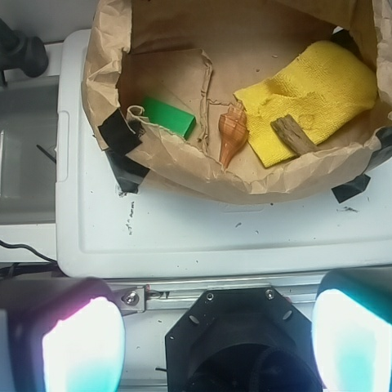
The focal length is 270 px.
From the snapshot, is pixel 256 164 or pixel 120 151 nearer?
pixel 120 151

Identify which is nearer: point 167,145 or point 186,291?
point 167,145

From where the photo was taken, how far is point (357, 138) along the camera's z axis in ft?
0.91

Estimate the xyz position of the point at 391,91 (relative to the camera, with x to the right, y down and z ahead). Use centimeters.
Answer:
(14.0, -7.6, 17.9)

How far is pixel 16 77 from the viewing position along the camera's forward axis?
33.8 cm

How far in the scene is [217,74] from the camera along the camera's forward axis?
0.31m

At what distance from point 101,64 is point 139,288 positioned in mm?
208

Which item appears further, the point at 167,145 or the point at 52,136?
the point at 52,136

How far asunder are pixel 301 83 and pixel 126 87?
0.19m

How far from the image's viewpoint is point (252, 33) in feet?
0.98

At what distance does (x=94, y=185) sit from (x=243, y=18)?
246 mm

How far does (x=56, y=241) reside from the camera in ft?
1.04

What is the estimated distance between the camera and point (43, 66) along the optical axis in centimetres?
33.0

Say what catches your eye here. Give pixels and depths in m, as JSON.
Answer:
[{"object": "wood chip", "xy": [291, 134], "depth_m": 0.268}]

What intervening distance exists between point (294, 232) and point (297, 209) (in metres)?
0.03

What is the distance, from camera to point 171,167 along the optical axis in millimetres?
176

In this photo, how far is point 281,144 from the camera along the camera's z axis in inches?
11.23

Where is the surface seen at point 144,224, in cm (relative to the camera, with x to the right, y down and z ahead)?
(-5.6, 3.0, 29.2)
